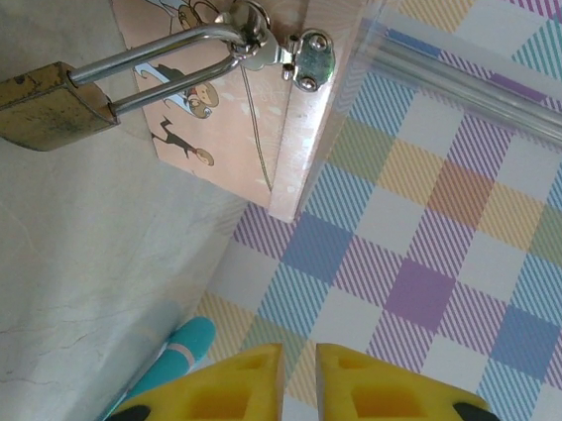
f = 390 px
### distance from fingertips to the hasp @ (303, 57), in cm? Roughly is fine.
roughly 8 centimeters

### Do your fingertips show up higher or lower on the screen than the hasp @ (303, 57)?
lower

